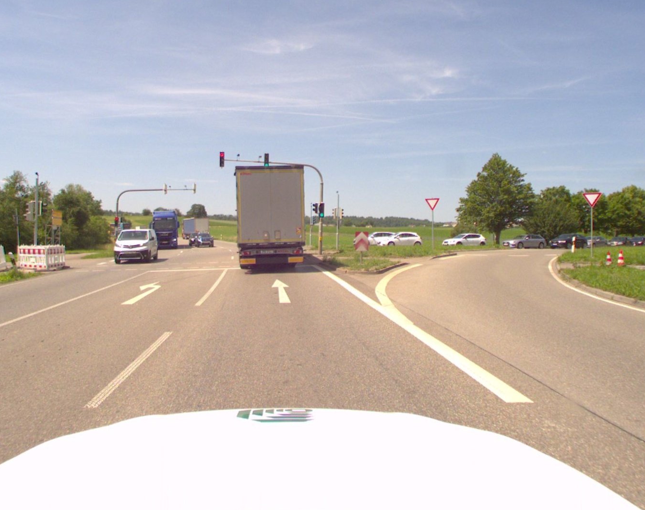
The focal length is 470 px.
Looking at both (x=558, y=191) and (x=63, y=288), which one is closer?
(x=63, y=288)

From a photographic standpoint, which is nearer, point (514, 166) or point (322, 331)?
point (322, 331)

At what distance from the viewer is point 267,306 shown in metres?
9.80

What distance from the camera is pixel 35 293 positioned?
1198 centimetres

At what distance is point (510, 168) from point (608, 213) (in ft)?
113

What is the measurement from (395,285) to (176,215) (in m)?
39.1

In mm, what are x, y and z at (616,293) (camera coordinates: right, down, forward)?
(6911, 869, 12109)

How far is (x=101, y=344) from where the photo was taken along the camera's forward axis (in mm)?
6271

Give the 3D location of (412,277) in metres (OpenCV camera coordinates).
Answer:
(2.83, 0.70, 15.87)

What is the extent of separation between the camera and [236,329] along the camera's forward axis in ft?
24.1

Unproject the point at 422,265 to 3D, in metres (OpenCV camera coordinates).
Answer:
(4.18, 0.39, 20.87)

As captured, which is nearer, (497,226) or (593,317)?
(593,317)

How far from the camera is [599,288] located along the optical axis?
13.1 m

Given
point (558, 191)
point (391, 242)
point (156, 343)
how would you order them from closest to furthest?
point (156, 343) < point (391, 242) < point (558, 191)

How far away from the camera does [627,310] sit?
10.3m

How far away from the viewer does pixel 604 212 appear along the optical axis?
80.4m

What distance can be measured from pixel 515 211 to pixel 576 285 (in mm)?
44037

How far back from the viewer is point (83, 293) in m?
11.7

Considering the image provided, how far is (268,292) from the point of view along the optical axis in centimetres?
1196

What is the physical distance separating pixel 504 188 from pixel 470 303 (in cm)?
4884

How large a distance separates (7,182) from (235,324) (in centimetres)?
4357

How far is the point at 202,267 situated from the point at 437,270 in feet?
33.3

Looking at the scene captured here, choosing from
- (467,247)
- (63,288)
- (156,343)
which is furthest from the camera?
(467,247)
